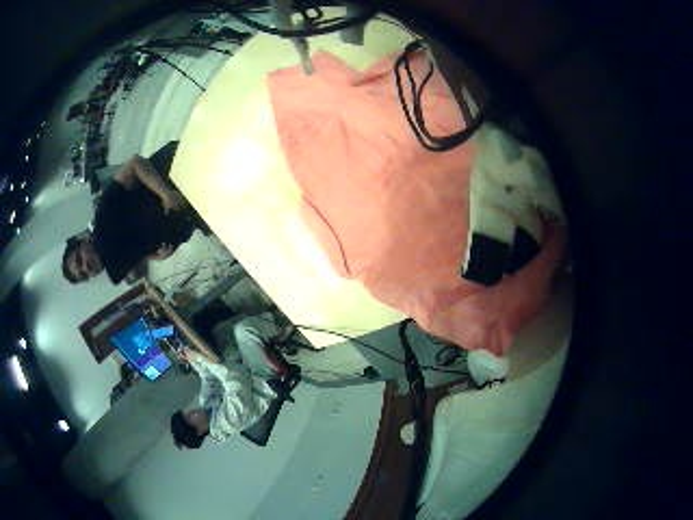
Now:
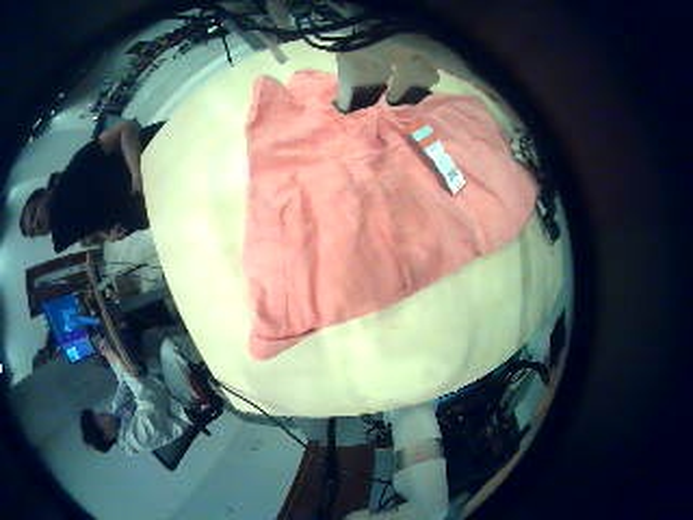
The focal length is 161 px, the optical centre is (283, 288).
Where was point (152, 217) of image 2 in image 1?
[204, 214]
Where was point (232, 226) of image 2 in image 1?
[276, 187]
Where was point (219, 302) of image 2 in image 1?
[283, 247]
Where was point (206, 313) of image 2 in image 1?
[274, 262]
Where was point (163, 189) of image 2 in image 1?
[206, 188]
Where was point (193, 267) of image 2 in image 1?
[254, 231]
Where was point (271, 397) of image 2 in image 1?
[344, 317]
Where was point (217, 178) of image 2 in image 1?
[251, 161]
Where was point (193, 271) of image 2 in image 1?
[255, 234]
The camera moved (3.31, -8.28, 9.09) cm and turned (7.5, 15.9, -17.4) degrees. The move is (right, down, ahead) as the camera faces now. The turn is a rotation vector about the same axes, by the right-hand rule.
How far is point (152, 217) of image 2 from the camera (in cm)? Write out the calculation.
Match in image 1: (204, 214)
Lens distortion: too large to triangulate
Depth by eye ≈ 29.4 cm
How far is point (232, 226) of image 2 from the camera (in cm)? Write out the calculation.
Match in image 1: (276, 187)
Lens distortion: too large to triangulate
Depth by eye ≈ 22.9 cm
